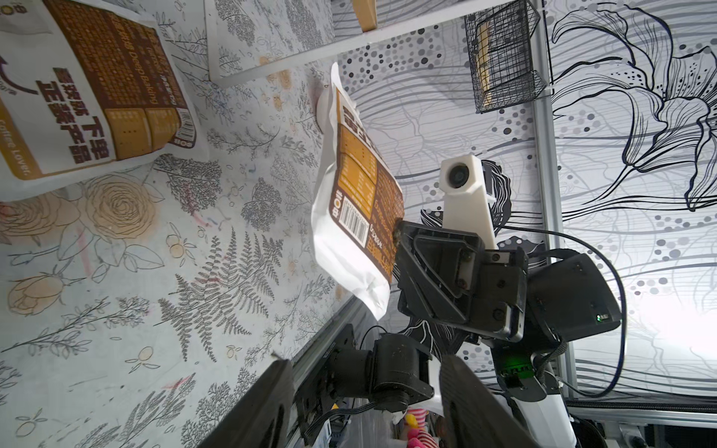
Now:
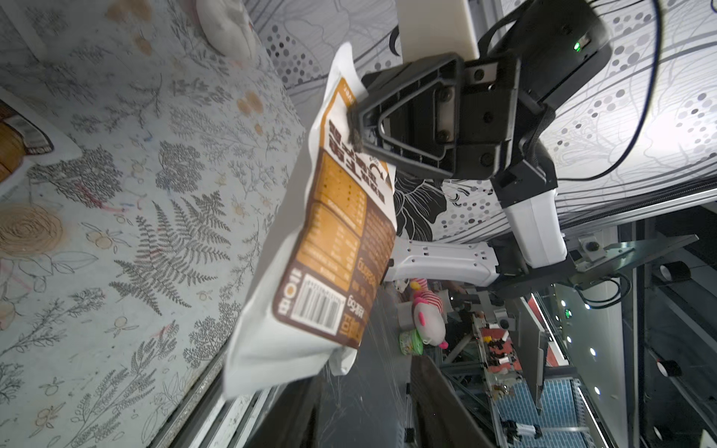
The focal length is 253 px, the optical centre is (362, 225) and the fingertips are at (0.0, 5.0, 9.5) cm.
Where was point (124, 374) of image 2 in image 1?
[112, 435]
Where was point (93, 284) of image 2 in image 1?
[145, 293]
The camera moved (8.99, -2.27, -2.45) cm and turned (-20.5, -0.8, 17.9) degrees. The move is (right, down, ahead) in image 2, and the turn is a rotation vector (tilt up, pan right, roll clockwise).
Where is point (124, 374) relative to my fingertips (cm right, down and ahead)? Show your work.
Same point in image 1: (112, 435)
Lens distortion: small
Without the rotation = (112, 435) rotated by (20.5, 0.8, -17.9) degrees = (219, 360)
Shift in x = 219 - 124 = 95 px
Pixels from centre = 219 - 362 = -143 px
Depth = (focal length × move right - pixels from centre × move ahead) / shift = (253 × 8.99 - (-143) × (-2.45)) / 95 = (2274.47 - 350.35) / 95 = 1924.12 / 95 = 20.3 cm
Right of the camera ≈ -19.2 cm
Down from the camera ≈ 11.3 cm
Offset = (right, down, depth) - fingertips = (-19.2, 11.3, 20.3) - (0.0, 5.0, 9.5) = (-19.2, 6.3, 10.8) cm
Between the fingers? no
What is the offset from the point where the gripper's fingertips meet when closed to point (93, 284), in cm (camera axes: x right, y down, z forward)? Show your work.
Same point in image 1: (145, 293)
Lens distortion: small
Without the rotation = (145, 293) rotated by (20.5, 0.8, -17.9) degrees = (181, 259)
Shift in x = 181 - 93 = 88 px
Pixels from centre = 181 - 362 = -181 px
Depth = (focal length × move right - pixels from centre × move ahead) / shift = (253 × 8.99 - (-181) × (-2.45)) / 88 = (2274.47 - 443.45) / 88 = 1831.02 / 88 = 20.8 cm
Right of the camera ≈ -22.3 cm
Down from the camera ≈ 4.6 cm
Offset = (right, down, depth) - fingertips = (-22.3, 4.6, 20.8) - (0.0, 5.0, 9.5) = (-22.3, -0.4, 11.3) cm
Between the fingers? no
